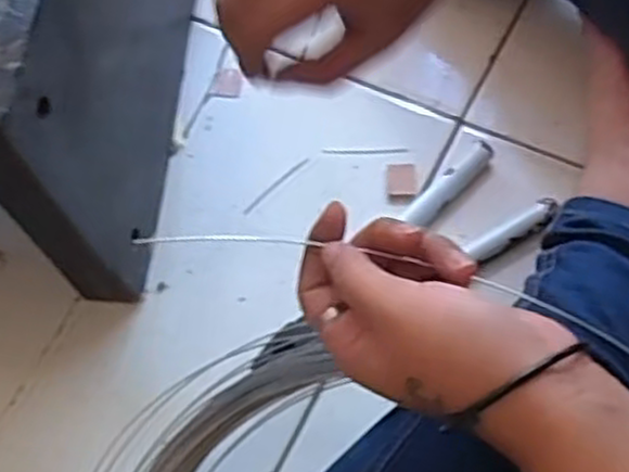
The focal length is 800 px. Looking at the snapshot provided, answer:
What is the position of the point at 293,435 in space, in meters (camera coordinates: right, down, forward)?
(-0.012, 0.123, 0.496)

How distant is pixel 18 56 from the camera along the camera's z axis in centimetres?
37.4

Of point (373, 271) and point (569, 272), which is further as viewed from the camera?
point (569, 272)

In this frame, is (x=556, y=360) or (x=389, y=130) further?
(x=389, y=130)

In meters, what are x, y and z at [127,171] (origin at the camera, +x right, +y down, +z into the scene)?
(-0.114, -0.039, 0.507)

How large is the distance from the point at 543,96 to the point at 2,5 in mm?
373

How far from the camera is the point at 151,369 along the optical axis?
0.517m

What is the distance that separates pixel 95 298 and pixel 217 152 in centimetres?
13.3

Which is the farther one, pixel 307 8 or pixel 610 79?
pixel 610 79

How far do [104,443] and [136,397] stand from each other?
0.032 metres

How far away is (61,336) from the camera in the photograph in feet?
1.748

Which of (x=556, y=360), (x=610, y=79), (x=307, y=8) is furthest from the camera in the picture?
(x=610, y=79)

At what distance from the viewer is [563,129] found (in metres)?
0.568

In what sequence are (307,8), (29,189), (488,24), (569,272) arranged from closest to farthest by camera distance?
(307,8)
(29,189)
(569,272)
(488,24)

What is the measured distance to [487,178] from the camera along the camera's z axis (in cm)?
55.1

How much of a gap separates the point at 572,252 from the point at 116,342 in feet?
0.957

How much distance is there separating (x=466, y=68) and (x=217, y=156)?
196 mm

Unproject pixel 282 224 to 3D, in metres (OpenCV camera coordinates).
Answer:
(-0.021, -0.008, 0.561)

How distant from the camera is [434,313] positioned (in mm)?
280

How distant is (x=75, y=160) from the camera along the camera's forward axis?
43.3 centimetres

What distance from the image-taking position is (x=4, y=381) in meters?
0.525

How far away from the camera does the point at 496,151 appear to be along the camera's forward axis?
0.557 meters

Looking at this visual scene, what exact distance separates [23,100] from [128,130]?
13.7 cm
